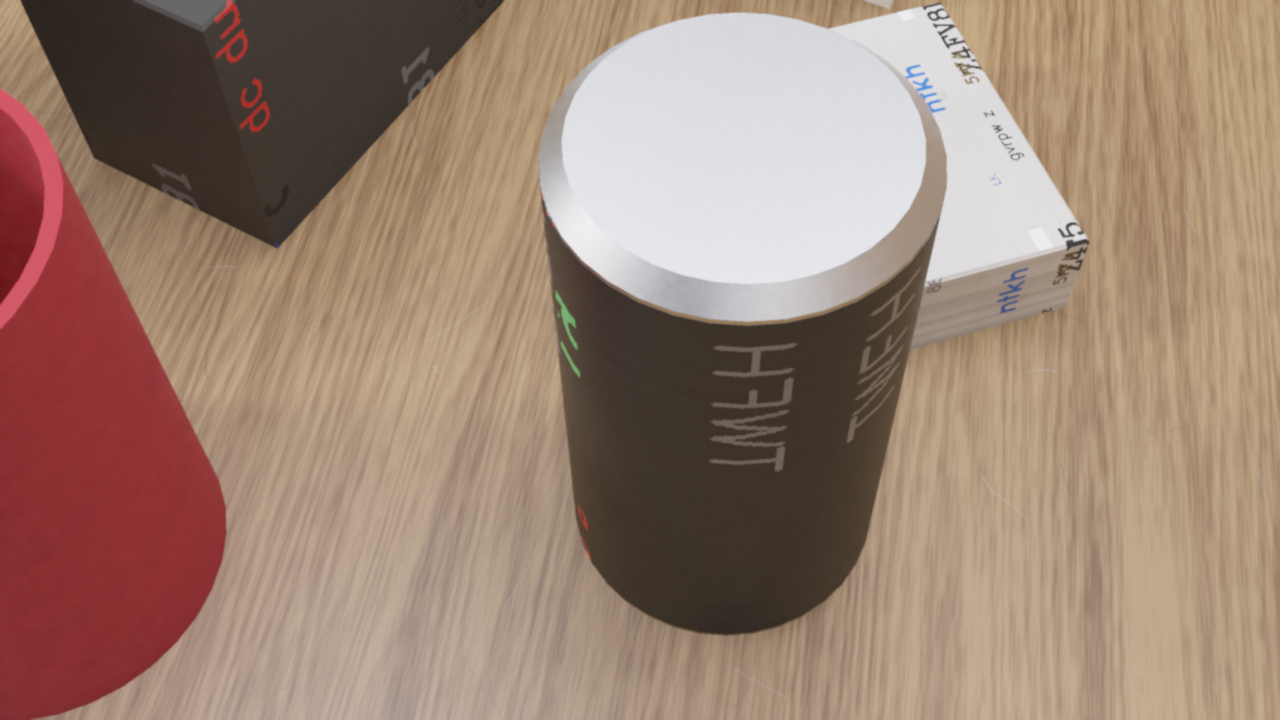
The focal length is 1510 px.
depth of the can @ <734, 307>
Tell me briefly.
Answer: Its depth is about 22.5 centimetres.
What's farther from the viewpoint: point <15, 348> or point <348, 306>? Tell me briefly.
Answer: That would be point <348, 306>.
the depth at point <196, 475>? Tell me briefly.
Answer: I'd say 31.9 centimetres.
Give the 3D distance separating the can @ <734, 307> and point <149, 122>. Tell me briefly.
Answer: Roughly 20.4 centimetres in a straight line.
